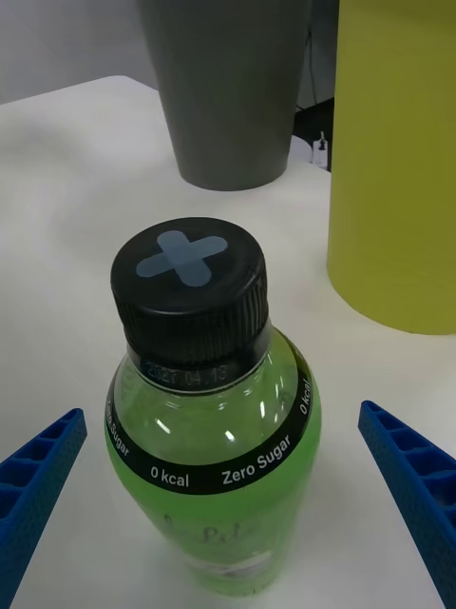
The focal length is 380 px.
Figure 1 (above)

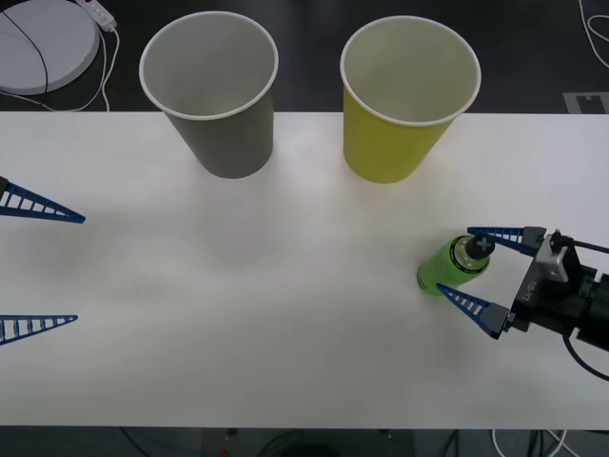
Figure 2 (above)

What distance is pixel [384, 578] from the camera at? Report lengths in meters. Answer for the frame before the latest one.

0.201 m.

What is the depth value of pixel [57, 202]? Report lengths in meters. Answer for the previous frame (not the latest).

0.503 m.

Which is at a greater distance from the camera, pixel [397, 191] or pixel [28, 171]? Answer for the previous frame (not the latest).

Pixel [28, 171].

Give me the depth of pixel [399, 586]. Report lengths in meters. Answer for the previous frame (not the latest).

0.198 m.

